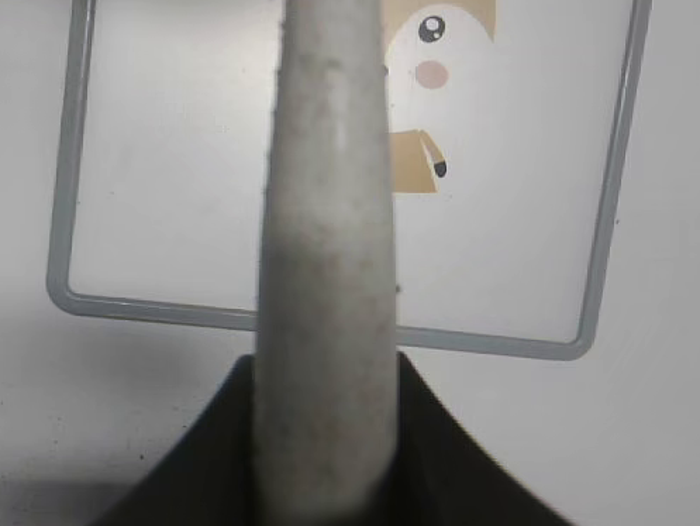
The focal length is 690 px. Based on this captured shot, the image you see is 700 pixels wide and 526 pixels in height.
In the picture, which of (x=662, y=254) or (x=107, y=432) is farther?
(x=662, y=254)

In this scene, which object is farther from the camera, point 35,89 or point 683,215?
point 683,215

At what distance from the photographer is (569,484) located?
0.310 meters

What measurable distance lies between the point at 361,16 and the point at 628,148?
0.778 ft

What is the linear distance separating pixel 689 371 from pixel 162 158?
24.4 cm

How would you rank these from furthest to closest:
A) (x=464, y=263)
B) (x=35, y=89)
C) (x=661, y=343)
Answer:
(x=661, y=343) > (x=464, y=263) > (x=35, y=89)

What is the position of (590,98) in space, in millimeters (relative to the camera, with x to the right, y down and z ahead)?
(98, -67, 287)

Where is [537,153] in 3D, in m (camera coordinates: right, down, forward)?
(0.076, -0.045, 0.285)

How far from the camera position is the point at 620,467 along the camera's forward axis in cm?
31.3

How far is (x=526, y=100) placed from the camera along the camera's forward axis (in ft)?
0.926

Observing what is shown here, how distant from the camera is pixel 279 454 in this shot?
0.088m

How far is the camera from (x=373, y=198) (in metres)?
0.088

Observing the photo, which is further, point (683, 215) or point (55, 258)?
point (683, 215)

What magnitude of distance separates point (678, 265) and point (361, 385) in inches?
10.30

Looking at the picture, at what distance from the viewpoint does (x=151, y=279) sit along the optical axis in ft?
0.864

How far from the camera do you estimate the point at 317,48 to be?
0.087m

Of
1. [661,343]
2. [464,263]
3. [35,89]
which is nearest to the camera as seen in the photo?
[35,89]

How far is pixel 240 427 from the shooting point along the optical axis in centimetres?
9.6

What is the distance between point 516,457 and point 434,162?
13.3 cm

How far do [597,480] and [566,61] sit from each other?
18.2 centimetres

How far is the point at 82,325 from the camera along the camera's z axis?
265 millimetres

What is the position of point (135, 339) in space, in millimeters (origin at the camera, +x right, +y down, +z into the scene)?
(-84, 30, 269)

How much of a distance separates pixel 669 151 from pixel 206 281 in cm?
20.2
